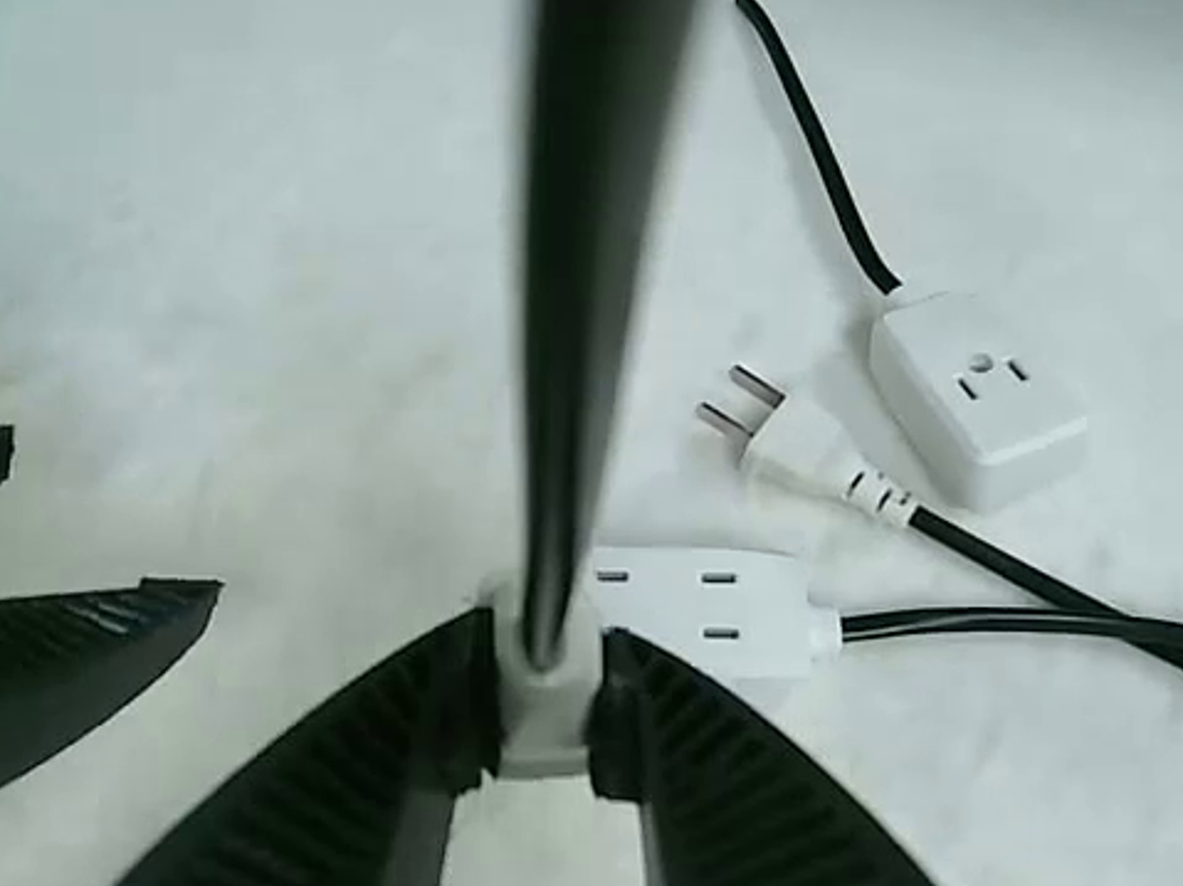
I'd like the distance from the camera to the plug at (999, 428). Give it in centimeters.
23.4 cm
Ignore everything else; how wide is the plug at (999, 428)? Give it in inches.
1.2 in
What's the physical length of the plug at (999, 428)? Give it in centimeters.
4.9 cm
